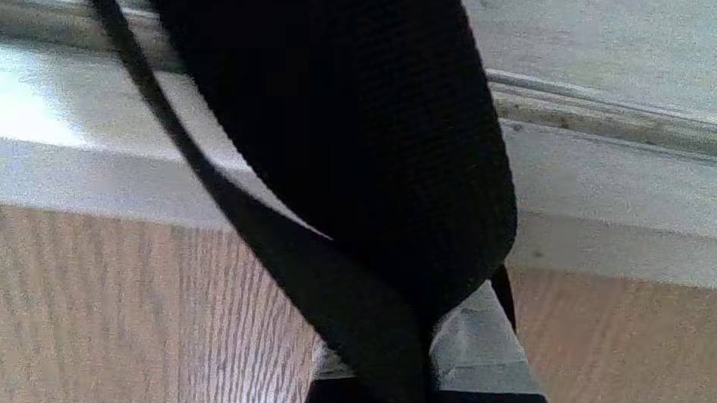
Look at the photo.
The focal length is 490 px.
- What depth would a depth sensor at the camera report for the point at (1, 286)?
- about 17.3 centimeters
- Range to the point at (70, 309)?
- about 18.0 centimeters
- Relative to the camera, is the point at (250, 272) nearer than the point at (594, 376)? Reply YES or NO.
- YES
